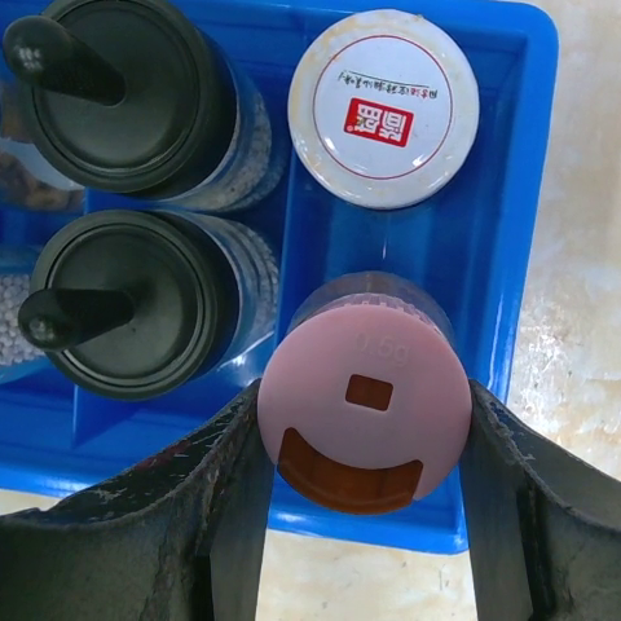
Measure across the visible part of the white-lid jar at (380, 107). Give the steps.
Physical size: about 6.1 cm
Edge pixels: (303, 55), (462, 162)
Apparent size = sqrt((462 - 303)^2 + (162 - 55)^2) = 192 px
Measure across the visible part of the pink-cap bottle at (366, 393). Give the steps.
Physical size: about 4.4 cm
Edge pixels: (279, 346), (463, 446)
Apparent size = sqrt((463 - 279)^2 + (446 - 346)^2) = 209 px
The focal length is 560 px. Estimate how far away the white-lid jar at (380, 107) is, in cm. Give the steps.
Distance from the camera = focal length * physical size / apparent size = 560 * 6.1 / 192 = 17.8 cm
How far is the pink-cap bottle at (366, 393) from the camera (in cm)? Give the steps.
Distance from the camera = focal length * physical size / apparent size = 560 * 4.4 / 209 = 11.8 cm
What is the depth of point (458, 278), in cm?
28.0
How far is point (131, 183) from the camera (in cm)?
17.3
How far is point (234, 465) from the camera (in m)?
0.093
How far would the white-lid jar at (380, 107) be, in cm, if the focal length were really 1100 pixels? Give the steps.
Distance from the camera = focal length * physical size / apparent size = 1100 * 6.1 / 192 = 34.9 cm
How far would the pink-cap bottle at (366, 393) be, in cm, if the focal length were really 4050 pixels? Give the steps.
Distance from the camera = focal length * physical size / apparent size = 4050 * 4.4 / 209 = 85.3 cm
